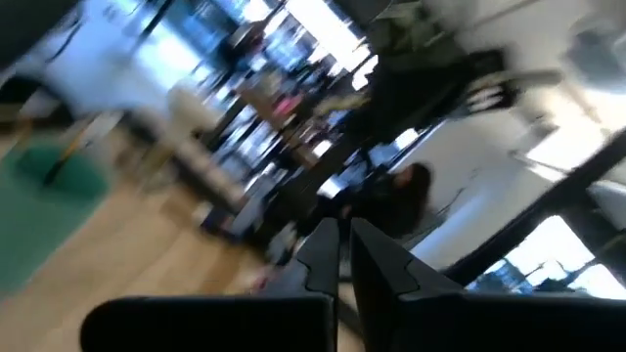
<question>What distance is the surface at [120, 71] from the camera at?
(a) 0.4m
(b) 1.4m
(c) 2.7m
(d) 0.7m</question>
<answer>(c)</answer>
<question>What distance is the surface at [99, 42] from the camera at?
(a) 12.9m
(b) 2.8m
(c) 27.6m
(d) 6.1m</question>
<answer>(b)</answer>
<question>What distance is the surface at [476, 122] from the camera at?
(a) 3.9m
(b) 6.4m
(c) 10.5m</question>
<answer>(a)</answer>
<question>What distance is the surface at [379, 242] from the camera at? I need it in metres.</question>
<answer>0.1m</answer>
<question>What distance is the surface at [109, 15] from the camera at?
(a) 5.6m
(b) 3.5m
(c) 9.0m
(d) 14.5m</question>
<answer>(b)</answer>
